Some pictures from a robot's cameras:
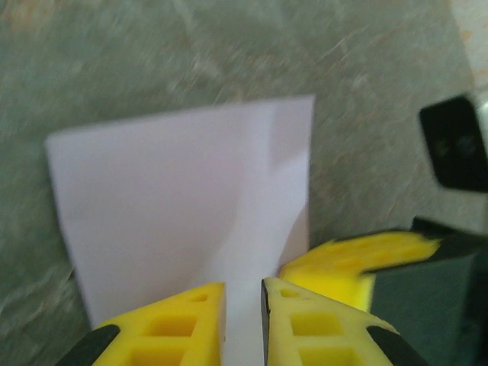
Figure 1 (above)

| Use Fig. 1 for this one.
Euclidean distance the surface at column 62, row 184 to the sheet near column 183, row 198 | 4.2 cm |
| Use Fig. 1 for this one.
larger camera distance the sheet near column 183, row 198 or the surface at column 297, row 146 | the surface at column 297, row 146 |
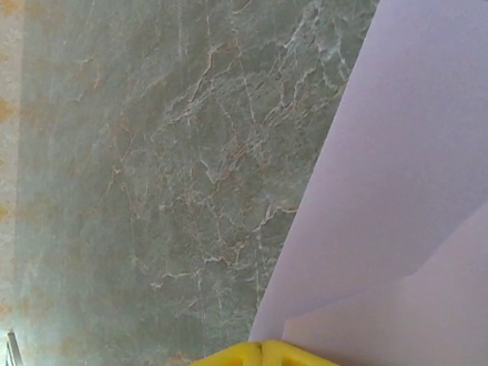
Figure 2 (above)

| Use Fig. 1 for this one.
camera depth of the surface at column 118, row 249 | 10.0 cm |
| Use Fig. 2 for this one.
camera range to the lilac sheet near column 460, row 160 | 6.7 cm |
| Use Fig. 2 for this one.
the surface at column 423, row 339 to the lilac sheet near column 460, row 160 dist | 3.1 cm |
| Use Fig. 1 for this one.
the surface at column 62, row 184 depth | 9.3 cm |
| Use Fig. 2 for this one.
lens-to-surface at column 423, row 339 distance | 7.1 cm |
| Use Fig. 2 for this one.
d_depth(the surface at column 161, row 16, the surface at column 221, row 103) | 4.5 cm |
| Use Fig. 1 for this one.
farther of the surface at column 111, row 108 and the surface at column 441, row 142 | the surface at column 441, row 142 |
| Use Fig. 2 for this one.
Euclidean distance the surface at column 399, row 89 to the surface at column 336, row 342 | 5.1 cm |
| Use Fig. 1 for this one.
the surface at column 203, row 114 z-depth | 13.2 cm |
